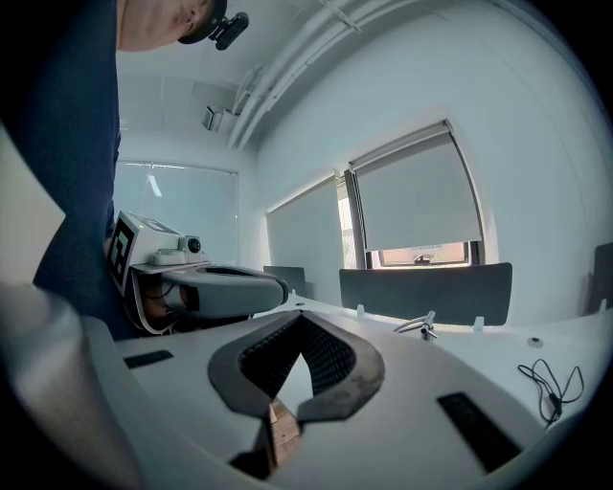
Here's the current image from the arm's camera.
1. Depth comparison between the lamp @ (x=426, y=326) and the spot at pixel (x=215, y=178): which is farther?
the spot at pixel (x=215, y=178)
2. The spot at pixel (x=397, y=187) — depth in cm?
79.1 cm
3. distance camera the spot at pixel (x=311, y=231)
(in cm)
131.3 cm
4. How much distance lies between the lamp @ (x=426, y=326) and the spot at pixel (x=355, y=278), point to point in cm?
59.9 cm
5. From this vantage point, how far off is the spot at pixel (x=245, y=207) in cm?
191.1 cm
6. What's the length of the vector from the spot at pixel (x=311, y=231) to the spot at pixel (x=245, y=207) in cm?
114.6 cm
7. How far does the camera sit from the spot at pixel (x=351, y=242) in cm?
108.2 cm
